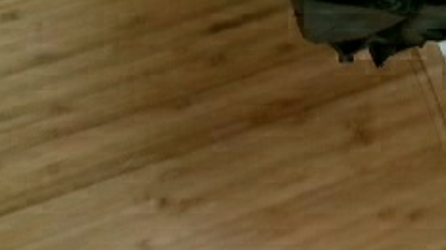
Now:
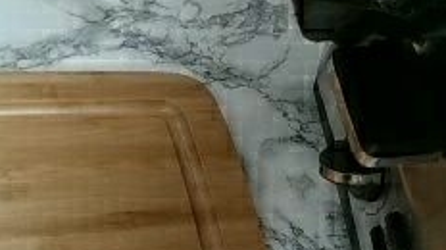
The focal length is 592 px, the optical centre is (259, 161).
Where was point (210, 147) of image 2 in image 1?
out of view
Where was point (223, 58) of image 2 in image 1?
out of view
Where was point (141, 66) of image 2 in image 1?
out of view
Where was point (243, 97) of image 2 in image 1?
out of view
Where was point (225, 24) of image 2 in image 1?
out of view
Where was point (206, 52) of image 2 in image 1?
out of view
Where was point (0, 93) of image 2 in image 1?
out of view
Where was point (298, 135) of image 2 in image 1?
out of view
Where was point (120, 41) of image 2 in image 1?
out of view
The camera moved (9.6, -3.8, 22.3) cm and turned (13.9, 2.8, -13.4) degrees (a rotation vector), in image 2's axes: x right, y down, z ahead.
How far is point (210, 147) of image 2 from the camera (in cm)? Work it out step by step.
Match in image 1: out of view, so can't triangulate
Estimated depth ≈ 25.4 cm
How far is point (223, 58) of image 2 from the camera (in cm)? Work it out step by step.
Match in image 1: out of view, so can't triangulate
Estimated depth ≈ 29.7 cm
